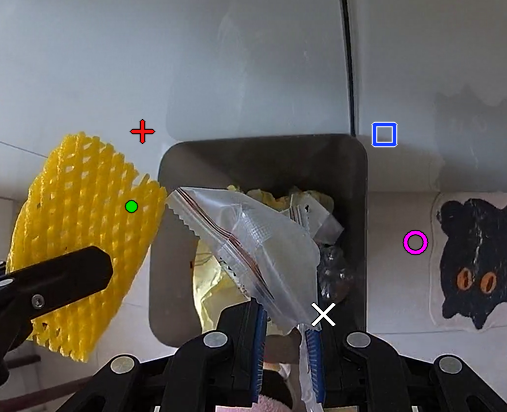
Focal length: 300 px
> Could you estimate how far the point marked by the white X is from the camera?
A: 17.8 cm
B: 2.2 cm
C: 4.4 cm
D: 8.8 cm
D: 8.8 cm
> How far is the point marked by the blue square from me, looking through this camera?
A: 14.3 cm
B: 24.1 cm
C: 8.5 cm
B: 24.1 cm
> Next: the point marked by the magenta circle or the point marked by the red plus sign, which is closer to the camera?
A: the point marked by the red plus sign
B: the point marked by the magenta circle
A: the point marked by the red plus sign
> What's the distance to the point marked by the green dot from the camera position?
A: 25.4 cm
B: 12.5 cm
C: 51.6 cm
B: 12.5 cm
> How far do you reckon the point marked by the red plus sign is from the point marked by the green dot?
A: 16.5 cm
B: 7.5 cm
A: 16.5 cm
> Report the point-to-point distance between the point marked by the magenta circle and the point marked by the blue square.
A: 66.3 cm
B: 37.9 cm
B: 37.9 cm
